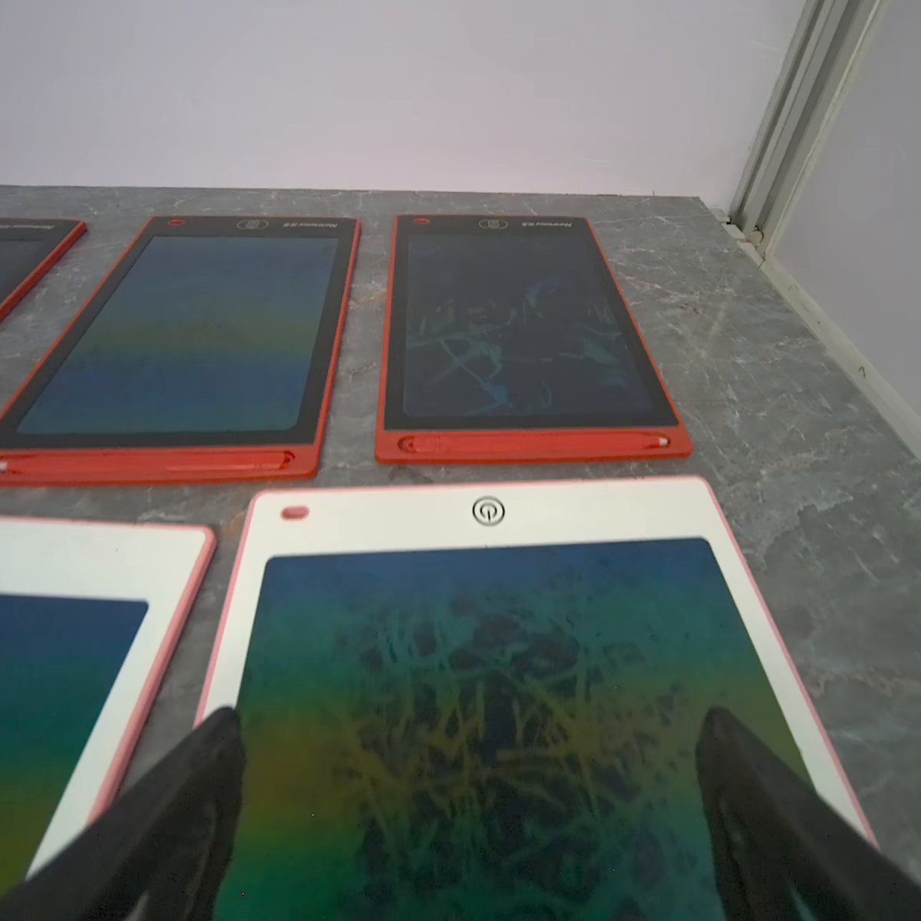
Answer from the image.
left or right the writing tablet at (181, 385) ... Left.
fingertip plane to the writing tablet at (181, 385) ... 175 millimeters.
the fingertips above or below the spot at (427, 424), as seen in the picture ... Below.
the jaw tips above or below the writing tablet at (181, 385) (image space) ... Below.
